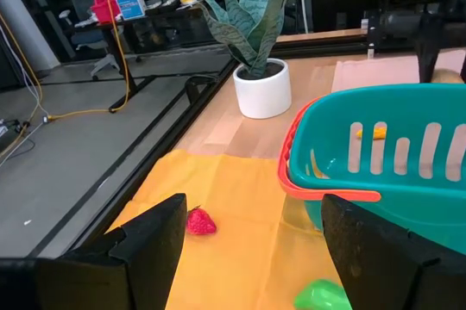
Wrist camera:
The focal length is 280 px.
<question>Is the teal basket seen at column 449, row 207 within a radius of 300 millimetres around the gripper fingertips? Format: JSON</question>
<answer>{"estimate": true}</answer>
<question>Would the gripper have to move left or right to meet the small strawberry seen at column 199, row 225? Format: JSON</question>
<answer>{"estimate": "left"}</answer>
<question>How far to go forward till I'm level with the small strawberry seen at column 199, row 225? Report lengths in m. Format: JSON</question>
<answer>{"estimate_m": 0.170}</answer>
